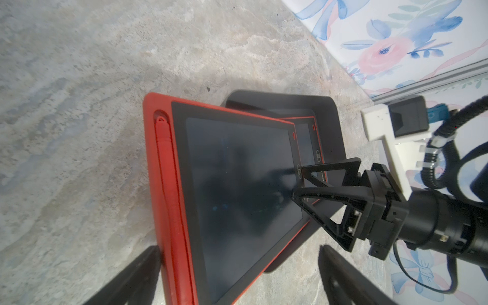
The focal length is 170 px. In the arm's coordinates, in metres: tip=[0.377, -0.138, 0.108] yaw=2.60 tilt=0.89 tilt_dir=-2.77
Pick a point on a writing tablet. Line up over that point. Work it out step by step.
Writing tablet: pixel (216, 239)
Where the gripper would land: (215, 240)
Offset right in the image: about 0.001 m
Offset up in the image: about 0.001 m
Image right, in the arm's axes = (cos(yaw), sin(yaw)) = (cos(2.60), sin(2.60)) = (-0.857, 0.516)
Image up, in the arm's axes = (-sin(yaw), cos(yaw)) = (-0.516, -0.857)
Move = offset right * image right + offset up * image up = 0.001 * (-0.857, 0.516) + 0.001 * (-0.516, -0.857) = (-0.001, 0.000) m
New position = tip + move = (0.377, -0.138) + (-0.001, 0.000) = (0.376, -0.138) m
Length of the move = sqrt((-0.001)^2 + 0.000^2) = 0.001 m
Lined up before the move (within 0.02 m)? 0.001 < 0.02, so yes
